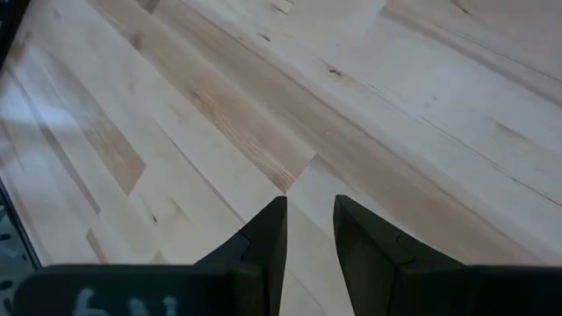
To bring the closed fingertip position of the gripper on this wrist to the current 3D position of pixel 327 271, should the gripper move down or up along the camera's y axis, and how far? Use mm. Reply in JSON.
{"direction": "down", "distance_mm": 65}

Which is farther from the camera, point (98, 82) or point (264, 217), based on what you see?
point (98, 82)

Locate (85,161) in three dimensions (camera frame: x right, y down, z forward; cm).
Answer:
(-25.8, 0.0, 37.0)

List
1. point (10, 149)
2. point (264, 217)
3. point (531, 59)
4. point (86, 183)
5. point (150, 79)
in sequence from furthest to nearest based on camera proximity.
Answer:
point (10, 149), point (86, 183), point (150, 79), point (531, 59), point (264, 217)

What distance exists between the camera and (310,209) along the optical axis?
228 mm

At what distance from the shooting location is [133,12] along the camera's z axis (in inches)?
13.87

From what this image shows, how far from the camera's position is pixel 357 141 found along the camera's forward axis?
0.215 metres

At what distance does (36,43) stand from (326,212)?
1.784 ft

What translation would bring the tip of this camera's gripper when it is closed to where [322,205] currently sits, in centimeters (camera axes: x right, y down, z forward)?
(2.0, 1.6, 11.4)

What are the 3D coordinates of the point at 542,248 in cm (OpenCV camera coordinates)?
(14.8, 5.0, 16.3)

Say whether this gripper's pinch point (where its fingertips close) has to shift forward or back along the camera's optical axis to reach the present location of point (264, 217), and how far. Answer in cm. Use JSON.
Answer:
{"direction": "back", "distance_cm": 2.4}

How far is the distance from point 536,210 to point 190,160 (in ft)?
0.895

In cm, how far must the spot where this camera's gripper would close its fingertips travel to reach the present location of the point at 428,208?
11.9

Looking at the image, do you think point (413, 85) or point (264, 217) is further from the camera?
point (413, 85)

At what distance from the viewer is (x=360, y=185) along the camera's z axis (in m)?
0.212

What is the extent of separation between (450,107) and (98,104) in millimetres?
394

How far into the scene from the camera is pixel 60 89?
0.415 m

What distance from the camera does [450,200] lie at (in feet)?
0.607

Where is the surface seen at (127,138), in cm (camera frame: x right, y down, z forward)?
(-18.4, -2.7, 33.6)

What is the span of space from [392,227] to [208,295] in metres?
0.058

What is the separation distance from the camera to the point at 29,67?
1.518 ft

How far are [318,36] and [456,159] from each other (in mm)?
142

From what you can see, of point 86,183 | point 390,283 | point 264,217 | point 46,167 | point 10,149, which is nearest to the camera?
point 390,283

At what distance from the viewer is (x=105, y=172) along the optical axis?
34.9 cm

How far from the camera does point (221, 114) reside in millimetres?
276

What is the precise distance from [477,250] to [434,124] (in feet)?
0.276
